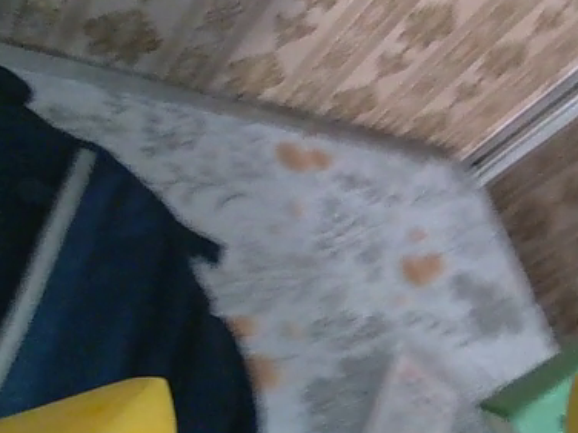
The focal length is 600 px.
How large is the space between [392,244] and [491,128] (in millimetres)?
313

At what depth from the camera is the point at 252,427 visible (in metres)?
0.36

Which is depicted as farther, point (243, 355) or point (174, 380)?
point (243, 355)

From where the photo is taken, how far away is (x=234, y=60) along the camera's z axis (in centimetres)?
60.9

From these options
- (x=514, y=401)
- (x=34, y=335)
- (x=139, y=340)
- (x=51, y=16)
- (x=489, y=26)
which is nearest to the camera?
(x=514, y=401)

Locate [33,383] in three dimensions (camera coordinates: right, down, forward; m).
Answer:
(-0.118, 0.077, 0.296)

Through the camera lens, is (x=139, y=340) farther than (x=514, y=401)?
Yes

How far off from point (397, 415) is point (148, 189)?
0.989 feet

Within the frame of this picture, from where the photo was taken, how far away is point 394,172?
732 mm

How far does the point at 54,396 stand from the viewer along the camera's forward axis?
0.982ft

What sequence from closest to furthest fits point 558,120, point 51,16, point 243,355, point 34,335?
point 34,335, point 243,355, point 51,16, point 558,120

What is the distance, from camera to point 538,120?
80.7cm

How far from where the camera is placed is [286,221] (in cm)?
58.0

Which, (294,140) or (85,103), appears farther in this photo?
(294,140)

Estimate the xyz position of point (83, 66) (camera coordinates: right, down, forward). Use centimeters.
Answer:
(-18.0, -13.3, 54.6)

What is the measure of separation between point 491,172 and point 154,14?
56.6 cm

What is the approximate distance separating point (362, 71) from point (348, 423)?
37.7cm

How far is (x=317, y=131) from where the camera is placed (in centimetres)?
68.8

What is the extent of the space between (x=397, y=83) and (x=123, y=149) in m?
0.34

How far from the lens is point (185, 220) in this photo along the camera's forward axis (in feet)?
1.69

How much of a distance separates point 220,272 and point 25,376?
22.3cm

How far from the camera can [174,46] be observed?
0.57 meters

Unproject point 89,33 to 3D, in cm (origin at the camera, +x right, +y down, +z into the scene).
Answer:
(-17.4, -16.2, 54.0)
